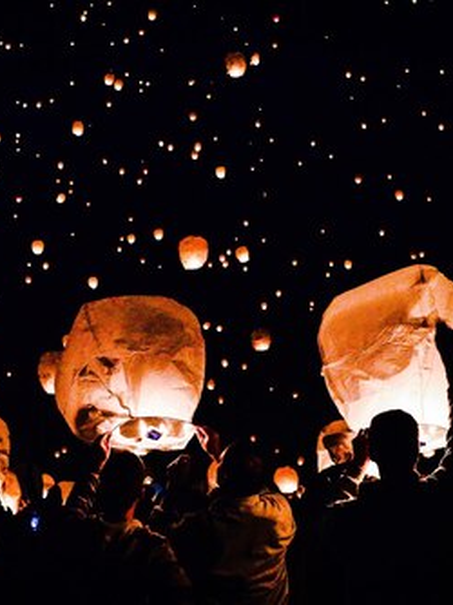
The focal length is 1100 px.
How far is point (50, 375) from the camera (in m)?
9.883
